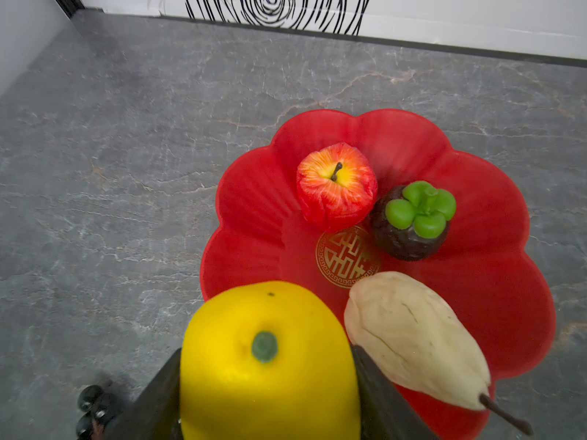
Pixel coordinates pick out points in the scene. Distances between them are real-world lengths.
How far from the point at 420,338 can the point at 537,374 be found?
0.131 metres

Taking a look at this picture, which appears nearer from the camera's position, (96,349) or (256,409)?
(256,409)

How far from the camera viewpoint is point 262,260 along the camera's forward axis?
0.233 metres

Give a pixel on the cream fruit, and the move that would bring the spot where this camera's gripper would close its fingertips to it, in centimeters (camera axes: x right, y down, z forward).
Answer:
[415, 339], offset (8.3, 1.7, 6.2)

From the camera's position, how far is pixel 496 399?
0.205 meters

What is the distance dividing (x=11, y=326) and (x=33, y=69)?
41.4 cm

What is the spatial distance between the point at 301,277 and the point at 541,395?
0.194 m

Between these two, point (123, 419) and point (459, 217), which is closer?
point (123, 419)

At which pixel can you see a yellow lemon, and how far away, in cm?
[266,323], 6.9 cm

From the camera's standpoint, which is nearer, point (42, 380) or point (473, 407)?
point (473, 407)

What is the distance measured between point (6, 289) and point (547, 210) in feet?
1.846

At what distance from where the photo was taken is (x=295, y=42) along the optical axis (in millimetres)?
367

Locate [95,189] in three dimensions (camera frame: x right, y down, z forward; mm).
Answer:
(-249, -36, 284)

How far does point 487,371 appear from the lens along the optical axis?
0.481 feet

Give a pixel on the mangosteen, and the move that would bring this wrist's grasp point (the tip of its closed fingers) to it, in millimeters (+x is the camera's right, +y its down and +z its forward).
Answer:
(413, 224), offset (101, -46, 104)

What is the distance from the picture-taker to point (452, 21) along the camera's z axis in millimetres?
355

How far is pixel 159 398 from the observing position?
0.063 m

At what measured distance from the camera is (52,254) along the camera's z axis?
25.4cm

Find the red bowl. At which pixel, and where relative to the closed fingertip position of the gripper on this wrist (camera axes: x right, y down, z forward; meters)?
[495,228], offset (0.167, -0.044, 0.117)

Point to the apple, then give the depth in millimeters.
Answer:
[337, 186], 198 millimeters

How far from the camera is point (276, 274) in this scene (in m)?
0.237

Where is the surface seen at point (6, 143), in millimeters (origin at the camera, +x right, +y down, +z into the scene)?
(-424, -106, 318)
